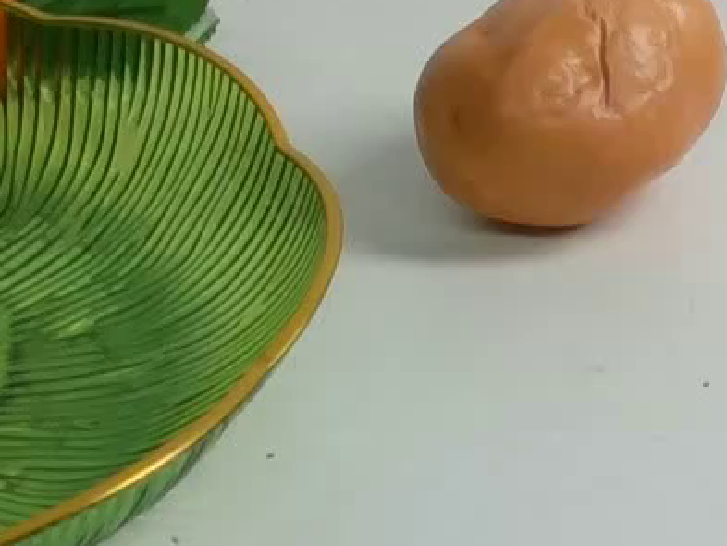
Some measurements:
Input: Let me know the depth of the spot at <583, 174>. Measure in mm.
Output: 420
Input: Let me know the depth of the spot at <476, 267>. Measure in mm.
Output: 432
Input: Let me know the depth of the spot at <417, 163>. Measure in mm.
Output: 477
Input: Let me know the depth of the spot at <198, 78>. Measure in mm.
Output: 432
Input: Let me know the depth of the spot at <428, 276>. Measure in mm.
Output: 429
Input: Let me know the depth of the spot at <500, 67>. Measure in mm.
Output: 414
